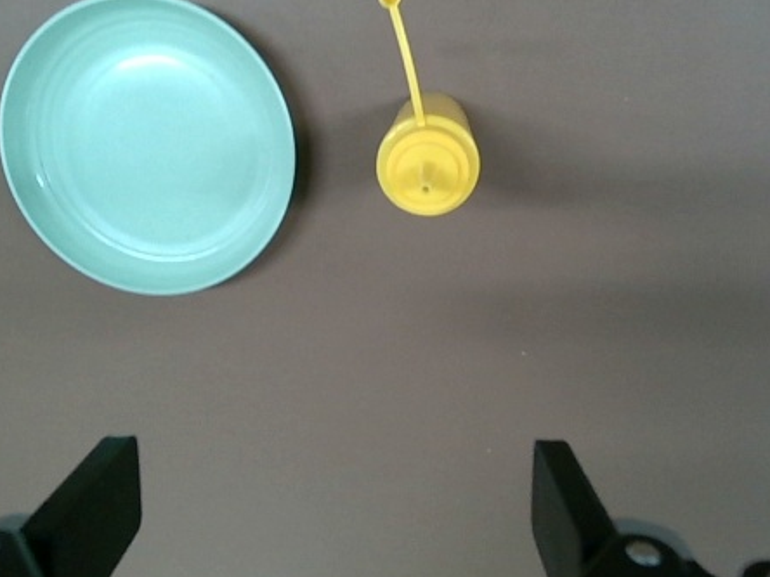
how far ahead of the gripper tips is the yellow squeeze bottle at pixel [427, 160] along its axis roughly 14.2 cm
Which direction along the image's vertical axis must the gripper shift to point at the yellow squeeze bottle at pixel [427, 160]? up
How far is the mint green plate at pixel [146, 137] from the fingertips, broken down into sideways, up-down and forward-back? 15.0 cm to the left; 7.5 cm up; 30.3 cm forward
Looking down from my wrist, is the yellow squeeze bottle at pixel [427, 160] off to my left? no
